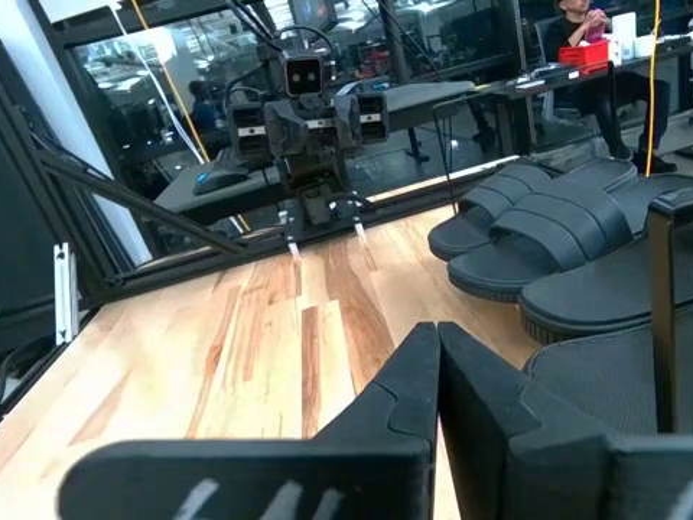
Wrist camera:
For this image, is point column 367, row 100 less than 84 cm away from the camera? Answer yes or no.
yes

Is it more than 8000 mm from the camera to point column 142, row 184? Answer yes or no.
no

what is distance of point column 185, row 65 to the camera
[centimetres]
Maybe 330.4 cm.

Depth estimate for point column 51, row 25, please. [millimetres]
3172 mm.

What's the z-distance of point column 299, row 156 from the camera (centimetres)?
It's 68.5 cm away.

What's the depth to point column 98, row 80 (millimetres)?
3309 mm or so.

